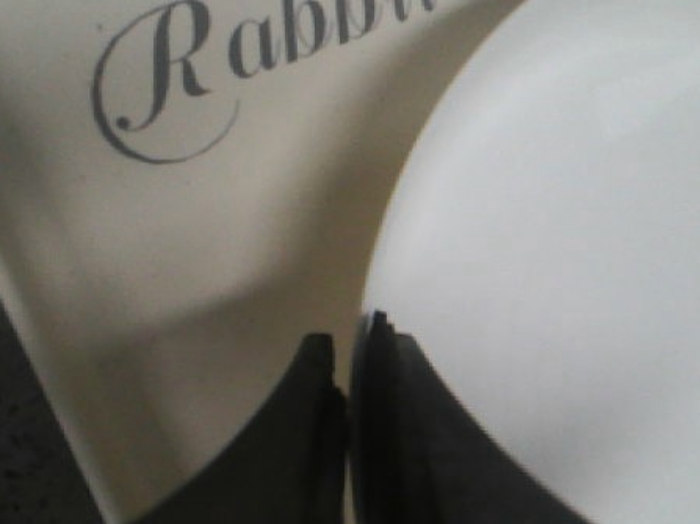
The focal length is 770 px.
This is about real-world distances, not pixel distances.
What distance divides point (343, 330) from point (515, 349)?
42 millimetres

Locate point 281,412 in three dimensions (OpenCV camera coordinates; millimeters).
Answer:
(-9, 19, 98)

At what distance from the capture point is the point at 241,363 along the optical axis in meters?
0.153

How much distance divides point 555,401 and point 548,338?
14mm

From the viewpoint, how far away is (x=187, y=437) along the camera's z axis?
0.491 ft

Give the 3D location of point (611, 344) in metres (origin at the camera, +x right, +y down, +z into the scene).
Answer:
(0.062, 0.019, 0.182)

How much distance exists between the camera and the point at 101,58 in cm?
15.6

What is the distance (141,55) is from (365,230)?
0.059m

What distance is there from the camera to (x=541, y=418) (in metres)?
0.175

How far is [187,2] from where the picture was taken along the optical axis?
162mm

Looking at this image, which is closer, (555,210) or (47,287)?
(47,287)

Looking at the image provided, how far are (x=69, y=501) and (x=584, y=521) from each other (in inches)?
4.06

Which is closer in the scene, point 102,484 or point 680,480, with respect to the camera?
point 102,484

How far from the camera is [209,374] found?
0.152 metres

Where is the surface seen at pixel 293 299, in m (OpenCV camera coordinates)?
(-0.011, 0.008, 0.157)

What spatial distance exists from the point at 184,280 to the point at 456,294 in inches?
2.31

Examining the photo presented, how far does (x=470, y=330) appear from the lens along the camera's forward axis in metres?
0.170

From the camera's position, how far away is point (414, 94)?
171mm

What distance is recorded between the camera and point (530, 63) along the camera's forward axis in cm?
17.9

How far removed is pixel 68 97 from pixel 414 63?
0.074 meters
